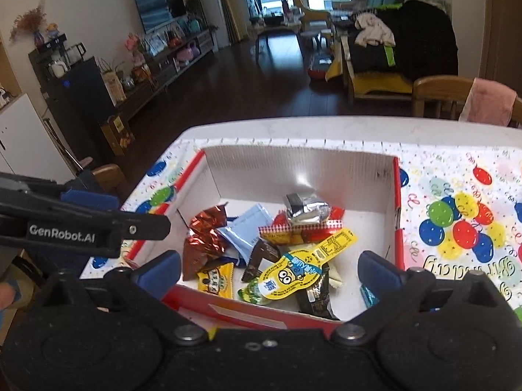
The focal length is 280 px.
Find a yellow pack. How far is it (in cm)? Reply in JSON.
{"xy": [297, 270], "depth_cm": 29.1}
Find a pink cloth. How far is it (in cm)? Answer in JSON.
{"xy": [490, 100], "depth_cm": 59.2}
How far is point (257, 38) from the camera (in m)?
3.019
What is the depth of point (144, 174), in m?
1.873
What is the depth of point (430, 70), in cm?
152.9
